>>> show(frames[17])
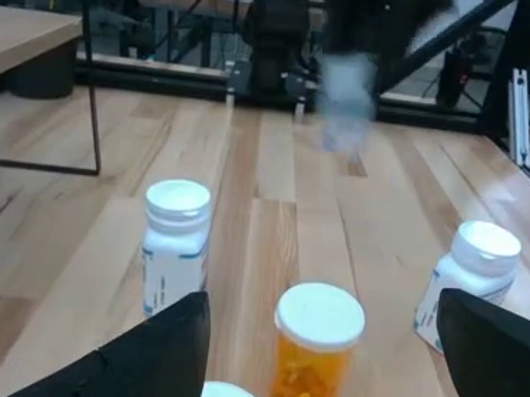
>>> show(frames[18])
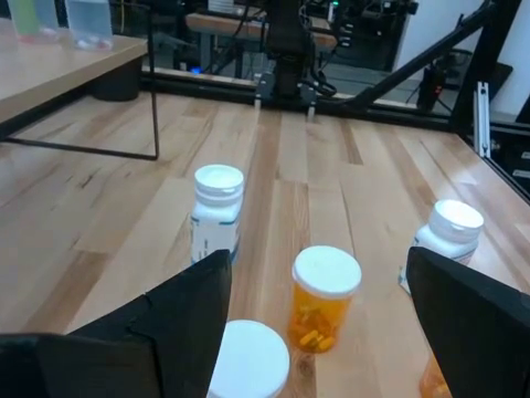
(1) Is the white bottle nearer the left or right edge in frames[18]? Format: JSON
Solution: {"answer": "right"}
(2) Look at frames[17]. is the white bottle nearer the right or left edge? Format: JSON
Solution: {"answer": "left"}
